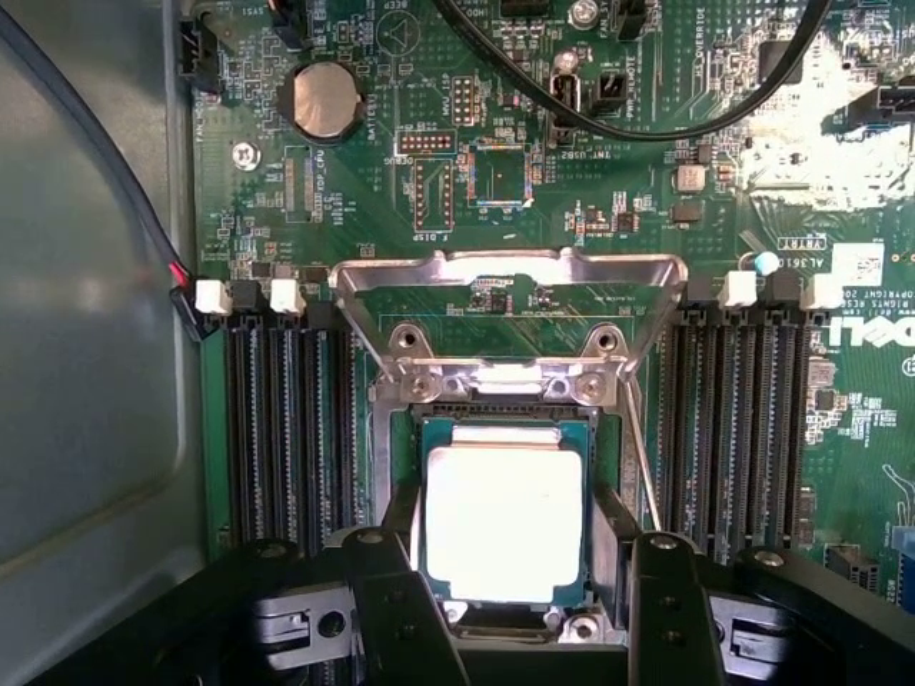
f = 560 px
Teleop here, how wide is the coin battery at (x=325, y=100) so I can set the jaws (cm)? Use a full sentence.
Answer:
The width of the coin battery at (x=325, y=100) is 1.9 cm.
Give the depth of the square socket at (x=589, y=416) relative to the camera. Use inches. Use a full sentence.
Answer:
The square socket at (x=589, y=416) appears at a camera distance of 6.1 in.
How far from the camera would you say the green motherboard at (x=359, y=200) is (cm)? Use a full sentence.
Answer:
The green motherboard at (x=359, y=200) lies at roughly 16.2 cm from the camera.
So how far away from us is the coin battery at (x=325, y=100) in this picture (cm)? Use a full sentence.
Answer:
Relative to the camera, the coin battery at (x=325, y=100) sits at a depth of 15.5 cm.
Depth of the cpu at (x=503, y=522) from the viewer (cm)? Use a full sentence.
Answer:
Relative to the camera, the cpu at (x=503, y=522) sits at a depth of 15.1 cm.
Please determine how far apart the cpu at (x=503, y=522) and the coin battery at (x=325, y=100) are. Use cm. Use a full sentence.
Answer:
The cpu at (x=503, y=522) and the coin battery at (x=325, y=100) are 12.6 cm apart.
